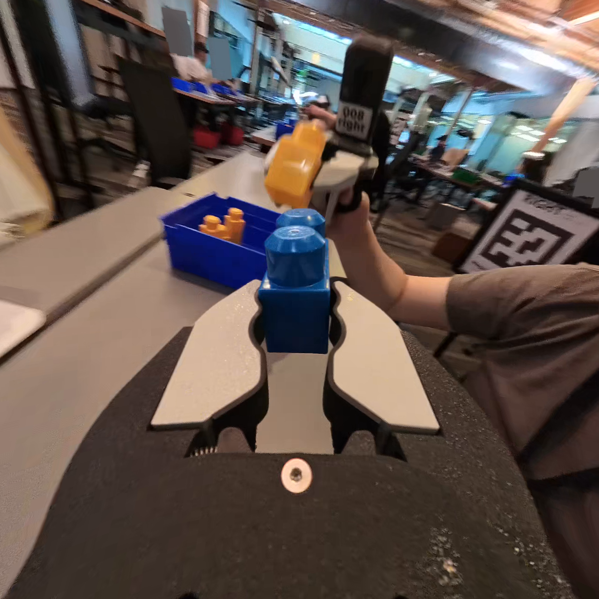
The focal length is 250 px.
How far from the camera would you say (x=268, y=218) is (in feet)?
1.98

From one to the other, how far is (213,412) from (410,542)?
48 millimetres

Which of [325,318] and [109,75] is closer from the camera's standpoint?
[325,318]

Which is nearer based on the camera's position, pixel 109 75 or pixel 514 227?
pixel 514 227

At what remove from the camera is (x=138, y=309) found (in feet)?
1.29

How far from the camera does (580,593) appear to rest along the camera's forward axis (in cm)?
26.5

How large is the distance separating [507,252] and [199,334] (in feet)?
3.02

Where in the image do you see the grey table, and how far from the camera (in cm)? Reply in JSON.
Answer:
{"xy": [97, 324], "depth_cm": 35.4}

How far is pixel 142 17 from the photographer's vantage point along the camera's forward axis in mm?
2182

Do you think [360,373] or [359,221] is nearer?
[360,373]

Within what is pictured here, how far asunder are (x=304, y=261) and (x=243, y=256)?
350mm

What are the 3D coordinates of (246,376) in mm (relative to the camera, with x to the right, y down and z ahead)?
(-16, 23, 75)

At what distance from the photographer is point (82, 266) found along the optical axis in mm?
432

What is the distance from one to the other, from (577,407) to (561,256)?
515 mm

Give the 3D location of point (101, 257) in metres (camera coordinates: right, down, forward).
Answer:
(-0.366, -0.078, 0.463)

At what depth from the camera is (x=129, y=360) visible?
1.074 feet

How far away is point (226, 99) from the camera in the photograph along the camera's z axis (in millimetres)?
3980

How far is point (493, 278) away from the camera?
417 mm

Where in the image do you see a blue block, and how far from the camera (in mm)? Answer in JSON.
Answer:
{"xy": [294, 291], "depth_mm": 110}
